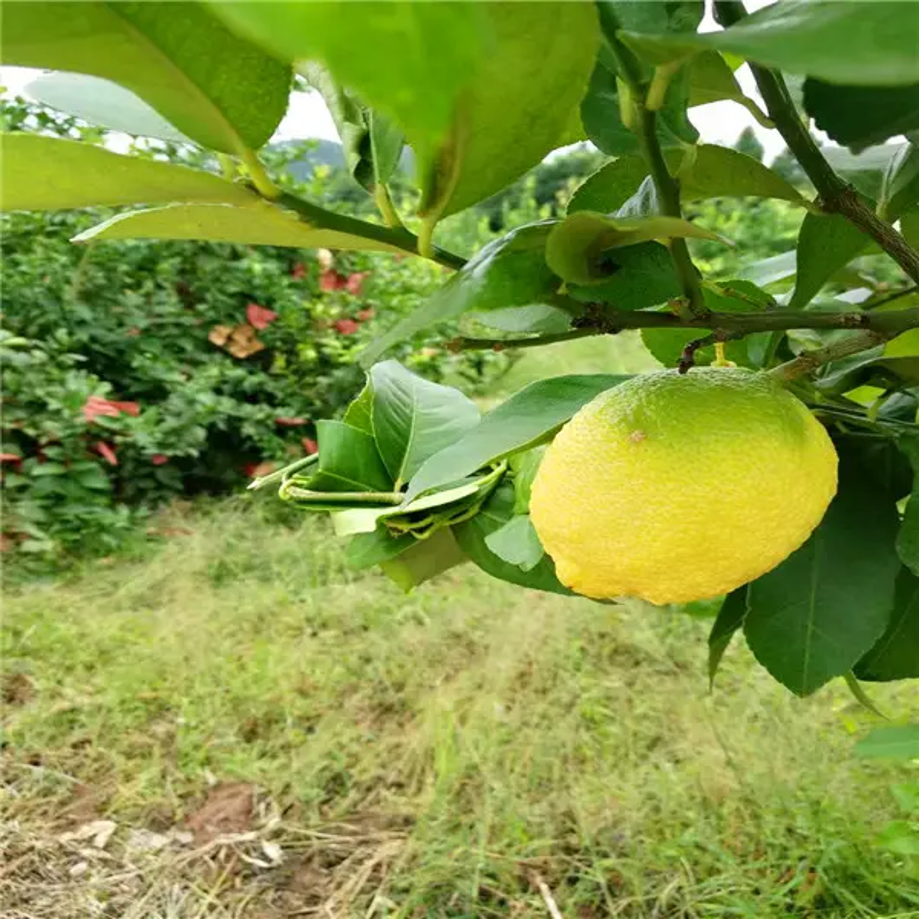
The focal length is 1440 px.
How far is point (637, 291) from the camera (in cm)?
37.6
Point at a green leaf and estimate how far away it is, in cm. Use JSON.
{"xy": [230, 227], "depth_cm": 35.1}
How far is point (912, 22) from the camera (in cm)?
25.7
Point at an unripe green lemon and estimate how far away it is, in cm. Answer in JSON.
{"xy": [680, 484], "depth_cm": 35.4}
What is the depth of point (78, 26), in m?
0.28
